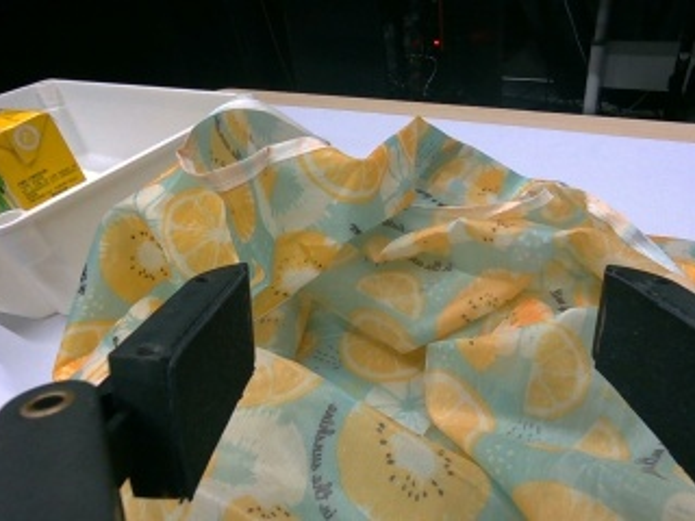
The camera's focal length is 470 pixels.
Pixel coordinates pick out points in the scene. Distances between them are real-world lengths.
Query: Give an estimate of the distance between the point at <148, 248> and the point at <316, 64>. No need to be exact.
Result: 1550 millimeters
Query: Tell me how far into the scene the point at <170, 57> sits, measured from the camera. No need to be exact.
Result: 1591 millimeters
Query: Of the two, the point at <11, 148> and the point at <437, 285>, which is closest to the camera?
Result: the point at <437, 285>
